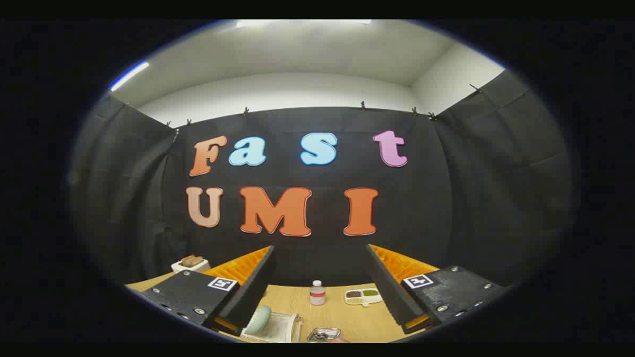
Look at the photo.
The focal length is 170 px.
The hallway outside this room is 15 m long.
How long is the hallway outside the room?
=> The hallway outside the room is 15 m long.
What's the depth to the spot at (397,148)? Answer in millimetres. Return JSON.
=> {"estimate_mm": 962}
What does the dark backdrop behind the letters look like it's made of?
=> It seems to be made of black fabric.
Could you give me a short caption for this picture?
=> A fisheye view from a gripper facing a black backdrop decorated with colorful letters above a tabletop.
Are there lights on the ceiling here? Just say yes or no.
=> Yes
Give an estimate of the distance between the spot at (401,112) and the spot at (334,218). Answer in millimetres. Return JSON.
=> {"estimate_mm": 926}
How far apart are the point at pixel (191,263) and the wooden table at pixel (289,300) in real space, point to point? Answer in millimetres. Return JSON.
=> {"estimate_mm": 564}
Determine whether the spot at (334,218) or the wooden table at pixel (289,300) is closer to the camera. Return JSON.
=> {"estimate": "wooden table at pixel (289,300)"}
